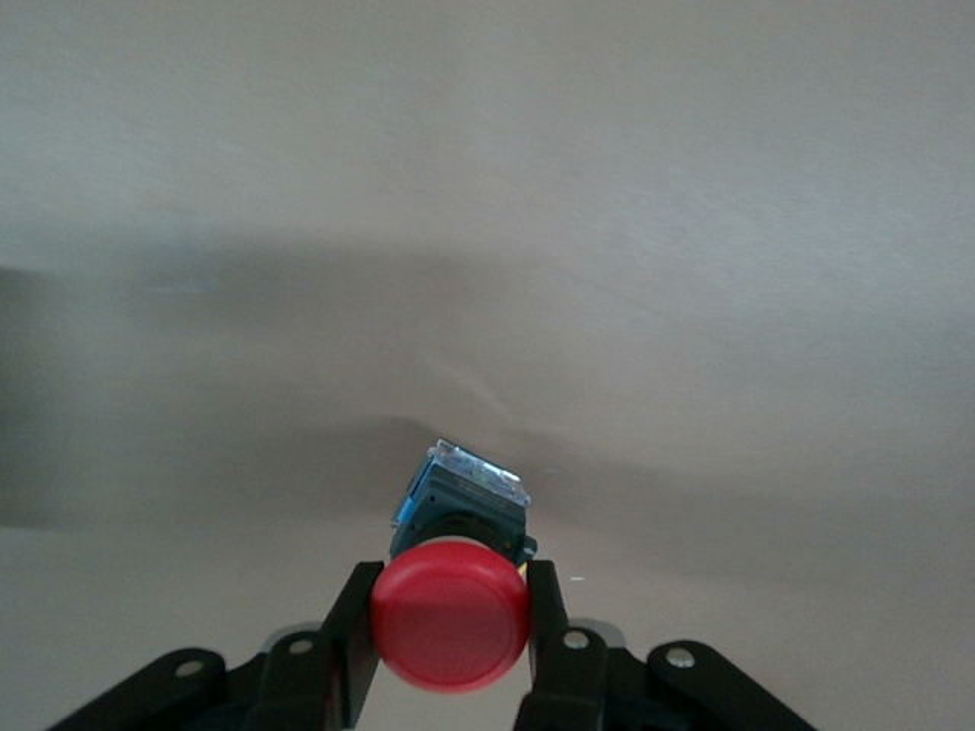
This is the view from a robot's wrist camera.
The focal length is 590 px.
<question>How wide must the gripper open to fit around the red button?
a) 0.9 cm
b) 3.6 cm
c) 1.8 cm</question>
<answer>b</answer>
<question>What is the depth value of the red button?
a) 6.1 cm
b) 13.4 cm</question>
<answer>b</answer>
